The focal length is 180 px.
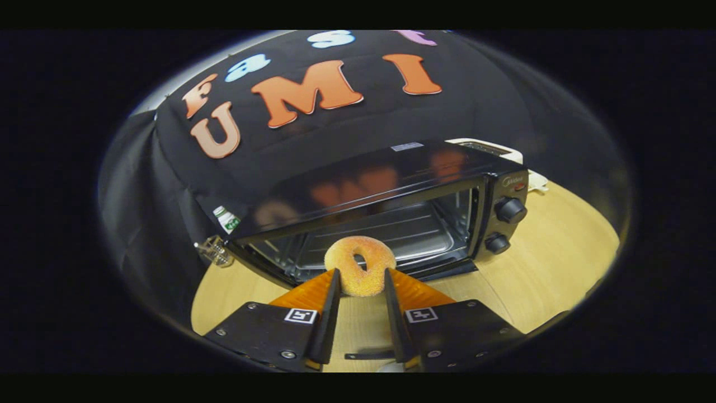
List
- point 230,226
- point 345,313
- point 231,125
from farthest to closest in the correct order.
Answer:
point 231,125
point 230,226
point 345,313

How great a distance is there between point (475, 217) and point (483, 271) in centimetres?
14.9

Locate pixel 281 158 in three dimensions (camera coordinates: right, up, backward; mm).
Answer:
(-338, 248, -695)

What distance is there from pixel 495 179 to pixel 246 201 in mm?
988

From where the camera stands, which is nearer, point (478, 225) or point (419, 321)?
point (419, 321)

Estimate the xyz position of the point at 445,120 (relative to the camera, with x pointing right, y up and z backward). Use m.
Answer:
(0.341, 0.415, -0.601)

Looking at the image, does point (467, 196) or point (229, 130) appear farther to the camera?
point (229, 130)

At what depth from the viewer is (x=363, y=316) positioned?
0.24 metres

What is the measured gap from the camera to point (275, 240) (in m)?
0.26

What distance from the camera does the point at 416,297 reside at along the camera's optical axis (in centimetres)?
9.2

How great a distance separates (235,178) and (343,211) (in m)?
0.85

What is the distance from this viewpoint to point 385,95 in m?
0.55

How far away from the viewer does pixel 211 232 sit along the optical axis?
801 mm

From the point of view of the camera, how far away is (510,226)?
0.17 meters

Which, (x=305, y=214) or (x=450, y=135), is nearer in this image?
(x=305, y=214)

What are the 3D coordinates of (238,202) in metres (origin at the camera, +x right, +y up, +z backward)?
(-0.660, 0.042, -0.815)

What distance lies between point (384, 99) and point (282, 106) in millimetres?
392

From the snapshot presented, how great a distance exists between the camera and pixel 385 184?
189mm

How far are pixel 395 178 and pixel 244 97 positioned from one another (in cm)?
78.0

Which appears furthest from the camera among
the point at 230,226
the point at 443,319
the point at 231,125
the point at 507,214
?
the point at 231,125

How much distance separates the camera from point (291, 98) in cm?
53.5

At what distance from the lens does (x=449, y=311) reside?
0.215ft

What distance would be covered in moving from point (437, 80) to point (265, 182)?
2.964ft
